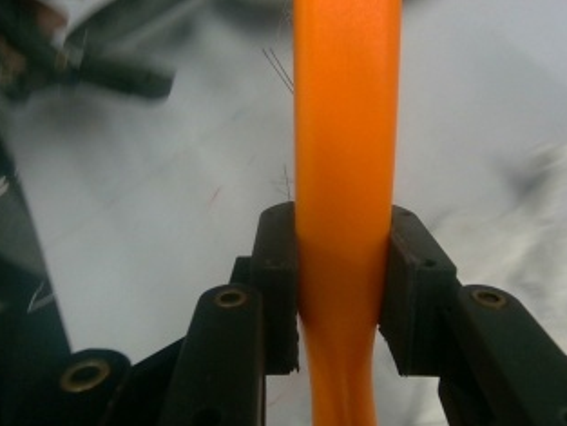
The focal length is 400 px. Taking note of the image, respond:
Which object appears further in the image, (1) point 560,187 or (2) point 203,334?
(1) point 560,187

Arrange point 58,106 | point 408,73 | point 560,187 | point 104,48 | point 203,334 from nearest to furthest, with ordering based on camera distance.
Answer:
point 203,334, point 560,187, point 408,73, point 104,48, point 58,106

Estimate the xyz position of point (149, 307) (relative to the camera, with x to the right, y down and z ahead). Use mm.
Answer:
(-77, 54, 229)

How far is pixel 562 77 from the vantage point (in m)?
0.201

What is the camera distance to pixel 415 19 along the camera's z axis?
238 mm

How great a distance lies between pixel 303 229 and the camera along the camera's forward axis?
0.087 m

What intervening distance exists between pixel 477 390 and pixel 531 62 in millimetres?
211

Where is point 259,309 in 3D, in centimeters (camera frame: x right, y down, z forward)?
(-0.4, 1.7, 6.9)

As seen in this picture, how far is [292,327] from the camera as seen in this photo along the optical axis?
0.255ft

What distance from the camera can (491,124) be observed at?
204 millimetres

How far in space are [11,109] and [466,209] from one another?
33.4 centimetres

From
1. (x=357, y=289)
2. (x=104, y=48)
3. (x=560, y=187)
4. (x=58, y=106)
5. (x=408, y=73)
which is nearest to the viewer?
(x=357, y=289)

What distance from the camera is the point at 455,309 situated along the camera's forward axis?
7.0 cm

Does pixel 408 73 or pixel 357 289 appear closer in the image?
pixel 357 289

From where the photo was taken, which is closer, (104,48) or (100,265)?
(100,265)

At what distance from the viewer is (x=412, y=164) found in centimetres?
21.1

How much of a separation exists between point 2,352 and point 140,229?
17.7 centimetres

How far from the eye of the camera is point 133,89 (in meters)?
0.193

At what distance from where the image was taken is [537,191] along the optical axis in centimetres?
18.5

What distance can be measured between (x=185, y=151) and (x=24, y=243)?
0.130 m

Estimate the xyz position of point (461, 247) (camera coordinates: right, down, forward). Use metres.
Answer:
(0.088, 0.017, 0.190)
